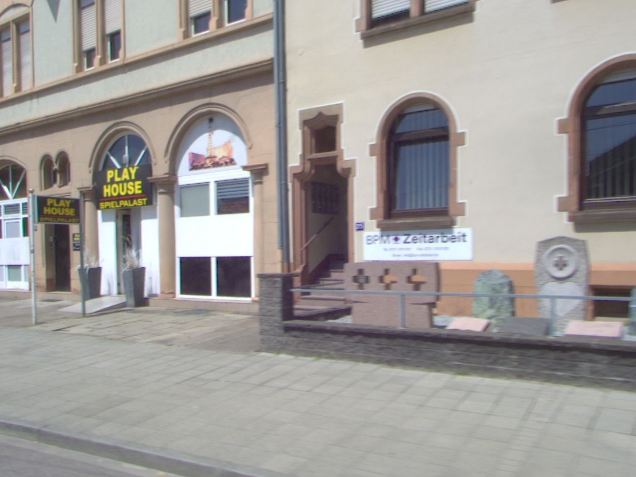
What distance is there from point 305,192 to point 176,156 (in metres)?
3.71

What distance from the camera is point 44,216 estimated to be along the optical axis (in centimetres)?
1129

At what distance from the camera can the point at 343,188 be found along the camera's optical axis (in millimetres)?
12522

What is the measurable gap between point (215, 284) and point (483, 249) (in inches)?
238

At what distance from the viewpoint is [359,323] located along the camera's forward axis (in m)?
7.97

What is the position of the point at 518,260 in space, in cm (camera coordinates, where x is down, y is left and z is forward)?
(33, -311, 881)

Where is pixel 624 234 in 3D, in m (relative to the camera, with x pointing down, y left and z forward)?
(-0.05, -4.31, 8.05)

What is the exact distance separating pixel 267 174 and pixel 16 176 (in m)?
10.3

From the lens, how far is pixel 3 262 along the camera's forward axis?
57.8ft

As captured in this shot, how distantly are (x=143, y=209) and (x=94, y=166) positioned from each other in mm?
2047

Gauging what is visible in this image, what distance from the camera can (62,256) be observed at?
16019 millimetres

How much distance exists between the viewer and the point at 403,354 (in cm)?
656

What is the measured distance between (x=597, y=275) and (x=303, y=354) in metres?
4.36

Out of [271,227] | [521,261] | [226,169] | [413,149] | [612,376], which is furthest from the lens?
[226,169]

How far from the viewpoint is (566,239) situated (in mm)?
7236

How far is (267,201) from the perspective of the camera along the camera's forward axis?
11.4 meters

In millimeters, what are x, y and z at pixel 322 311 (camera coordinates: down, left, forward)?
(1281, -81, 10281)

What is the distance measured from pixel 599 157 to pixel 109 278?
12.0 m

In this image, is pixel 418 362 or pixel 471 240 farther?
pixel 471 240

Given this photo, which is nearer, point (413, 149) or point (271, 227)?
point (413, 149)

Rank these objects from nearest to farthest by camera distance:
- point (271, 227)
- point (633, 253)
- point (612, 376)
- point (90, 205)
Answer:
point (612, 376) → point (633, 253) → point (271, 227) → point (90, 205)

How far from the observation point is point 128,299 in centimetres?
1315

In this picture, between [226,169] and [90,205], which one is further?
[90,205]
